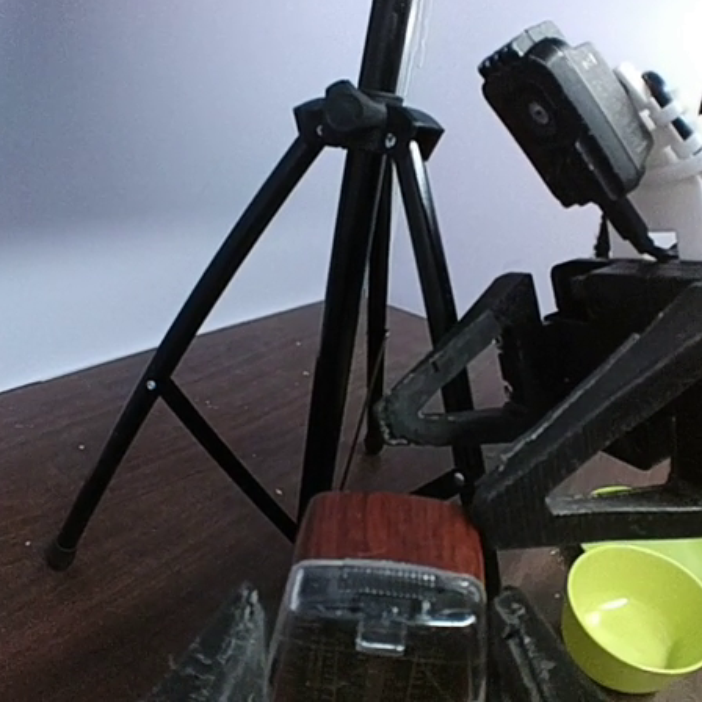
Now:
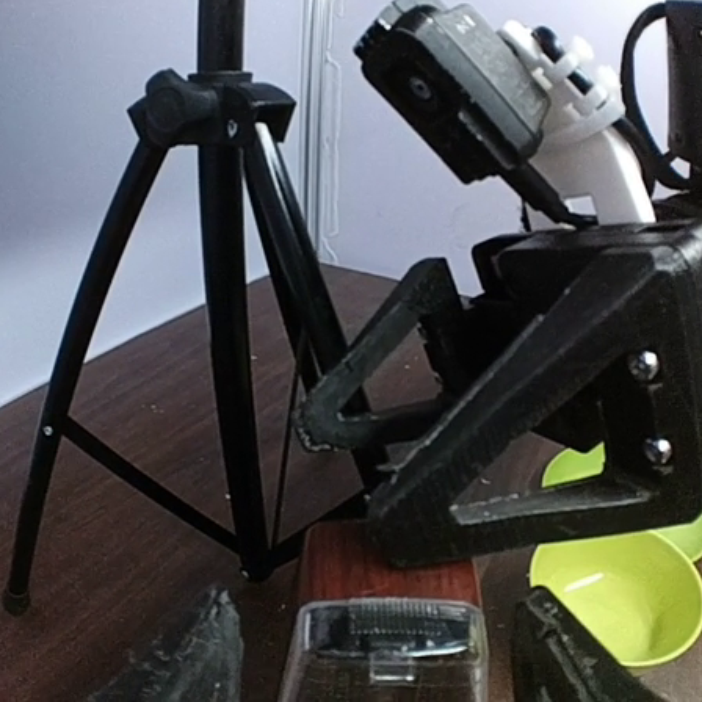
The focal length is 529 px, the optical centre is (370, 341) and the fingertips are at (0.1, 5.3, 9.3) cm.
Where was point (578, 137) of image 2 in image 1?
[673, 177]
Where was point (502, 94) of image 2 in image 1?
[615, 130]
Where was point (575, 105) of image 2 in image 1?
[674, 148]
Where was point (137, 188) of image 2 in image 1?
[289, 177]
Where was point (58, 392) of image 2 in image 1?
[168, 353]
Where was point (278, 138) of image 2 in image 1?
[424, 157]
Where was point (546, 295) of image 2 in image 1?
[627, 318]
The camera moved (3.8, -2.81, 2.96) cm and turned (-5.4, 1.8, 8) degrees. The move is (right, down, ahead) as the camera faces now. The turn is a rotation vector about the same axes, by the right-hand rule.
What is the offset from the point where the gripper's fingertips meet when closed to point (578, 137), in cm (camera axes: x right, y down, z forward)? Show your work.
Match in image 1: (673, 177)
Lens distortion: too large to triangulate
Depth: about 12.8 cm
Right of the camera: about 5.6 cm
Down from the camera: about -5.5 cm
From the fingertips = (right, down, depth) - fingertips = (5.6, -5.5, 12.8) - (0.1, 5.3, 9.3) = (5.5, -10.8, 3.5) cm
Between the fingers? no
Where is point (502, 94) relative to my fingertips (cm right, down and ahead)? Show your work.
Match in image 1: (615, 130)
Lens distortion: too large to triangulate
Depth: about 11.9 cm
Right of the camera: about 3.3 cm
Down from the camera: about -6.1 cm
From the fingertips = (right, down, depth) - fingertips = (3.3, -6.1, 11.9) - (0.1, 5.3, 9.3) = (3.2, -11.4, 2.6) cm
Between the fingers? no
